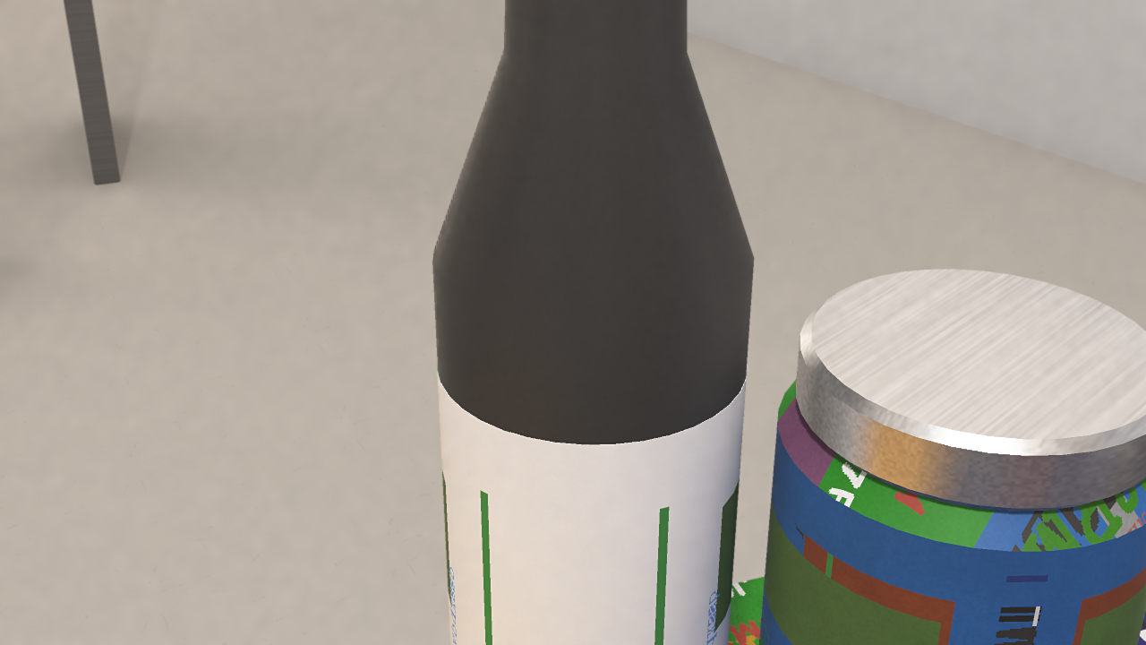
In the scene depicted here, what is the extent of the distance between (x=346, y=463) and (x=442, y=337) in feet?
5.76

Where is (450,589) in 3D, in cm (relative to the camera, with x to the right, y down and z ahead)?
(-2.5, 5.5, 29.3)

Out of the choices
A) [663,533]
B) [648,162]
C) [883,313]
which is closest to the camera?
[648,162]

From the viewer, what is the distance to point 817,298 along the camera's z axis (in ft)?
7.97

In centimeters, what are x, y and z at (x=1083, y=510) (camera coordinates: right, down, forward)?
(9.1, 3.3, 25.3)

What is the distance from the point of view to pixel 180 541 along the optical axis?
1.82 metres

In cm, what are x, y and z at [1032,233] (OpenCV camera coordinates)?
(86.1, -16.7, 266.8)

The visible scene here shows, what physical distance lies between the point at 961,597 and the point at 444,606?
1503 mm

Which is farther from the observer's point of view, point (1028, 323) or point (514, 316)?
point (1028, 323)

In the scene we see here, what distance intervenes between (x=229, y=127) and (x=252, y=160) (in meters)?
0.22

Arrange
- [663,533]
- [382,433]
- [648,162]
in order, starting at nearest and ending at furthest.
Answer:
[648,162] < [663,533] < [382,433]

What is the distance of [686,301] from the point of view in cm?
24.4

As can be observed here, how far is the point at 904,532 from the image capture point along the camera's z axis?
25.4cm

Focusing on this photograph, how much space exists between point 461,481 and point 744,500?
5.474 feet

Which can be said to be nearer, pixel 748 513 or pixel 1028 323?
pixel 1028 323

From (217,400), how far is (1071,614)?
77.69 inches

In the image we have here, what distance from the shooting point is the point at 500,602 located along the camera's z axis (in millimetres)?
275

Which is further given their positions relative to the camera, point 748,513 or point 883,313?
point 748,513

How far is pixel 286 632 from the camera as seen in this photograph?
65.71 inches

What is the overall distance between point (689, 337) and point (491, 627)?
7.5cm

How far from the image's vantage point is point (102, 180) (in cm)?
285.9

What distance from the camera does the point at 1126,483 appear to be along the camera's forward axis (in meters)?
0.25

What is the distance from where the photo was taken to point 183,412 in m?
2.10
